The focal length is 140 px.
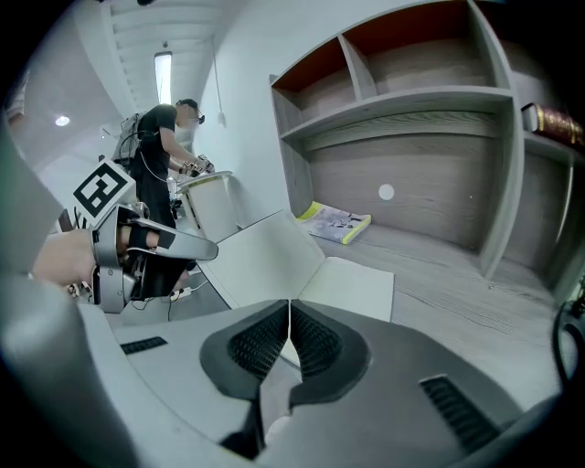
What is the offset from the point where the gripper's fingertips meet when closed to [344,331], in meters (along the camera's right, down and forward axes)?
(0.032, -0.004, -0.051)

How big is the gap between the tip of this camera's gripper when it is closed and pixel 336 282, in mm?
170

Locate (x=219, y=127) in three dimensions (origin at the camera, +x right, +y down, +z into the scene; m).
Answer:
(-0.866, -1.240, 1.329)

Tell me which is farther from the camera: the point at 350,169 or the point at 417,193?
the point at 350,169

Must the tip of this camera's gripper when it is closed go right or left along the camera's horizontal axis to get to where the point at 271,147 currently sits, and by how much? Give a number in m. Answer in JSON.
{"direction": "left", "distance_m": 0.127}

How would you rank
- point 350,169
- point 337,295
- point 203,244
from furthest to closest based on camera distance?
1. point 350,169
2. point 337,295
3. point 203,244

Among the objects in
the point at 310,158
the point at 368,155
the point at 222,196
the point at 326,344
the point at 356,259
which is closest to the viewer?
the point at 326,344

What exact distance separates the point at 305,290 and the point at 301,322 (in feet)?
0.54

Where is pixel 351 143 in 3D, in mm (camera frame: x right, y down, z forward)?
(202, -295, 401)

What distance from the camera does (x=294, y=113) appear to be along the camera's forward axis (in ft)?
1.54

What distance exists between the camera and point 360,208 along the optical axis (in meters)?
0.48

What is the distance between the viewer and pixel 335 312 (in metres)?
0.08

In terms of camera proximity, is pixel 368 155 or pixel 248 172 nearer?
pixel 368 155

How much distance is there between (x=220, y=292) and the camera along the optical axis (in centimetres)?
16.1

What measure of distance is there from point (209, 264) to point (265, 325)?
0.13 metres

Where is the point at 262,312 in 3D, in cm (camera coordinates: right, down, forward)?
(-1.9, 5.4, 8.3)

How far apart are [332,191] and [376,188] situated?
18.1 centimetres

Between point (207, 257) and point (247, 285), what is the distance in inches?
2.70

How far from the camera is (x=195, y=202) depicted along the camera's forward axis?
1.01 m

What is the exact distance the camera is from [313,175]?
58.7 cm

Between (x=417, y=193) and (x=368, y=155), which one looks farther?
(x=368, y=155)

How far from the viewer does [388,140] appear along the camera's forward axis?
310 mm

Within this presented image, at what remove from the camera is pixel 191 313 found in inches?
25.93

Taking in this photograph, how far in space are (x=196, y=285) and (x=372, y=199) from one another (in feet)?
3.98

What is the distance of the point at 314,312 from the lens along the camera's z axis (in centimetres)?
8.2

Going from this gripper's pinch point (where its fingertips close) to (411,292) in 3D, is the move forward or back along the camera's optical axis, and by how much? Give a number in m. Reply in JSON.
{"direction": "forward", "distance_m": 0.076}

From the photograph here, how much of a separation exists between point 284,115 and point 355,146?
0.966ft
